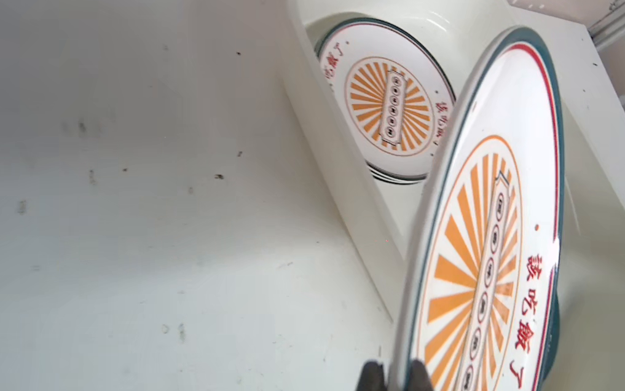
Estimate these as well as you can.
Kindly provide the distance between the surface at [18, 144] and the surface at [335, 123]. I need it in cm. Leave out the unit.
20.9
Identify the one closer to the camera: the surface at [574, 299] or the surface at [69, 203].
surface at [69, 203]
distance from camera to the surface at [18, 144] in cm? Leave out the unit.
31.4
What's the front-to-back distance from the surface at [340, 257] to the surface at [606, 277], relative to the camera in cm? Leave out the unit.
7.0
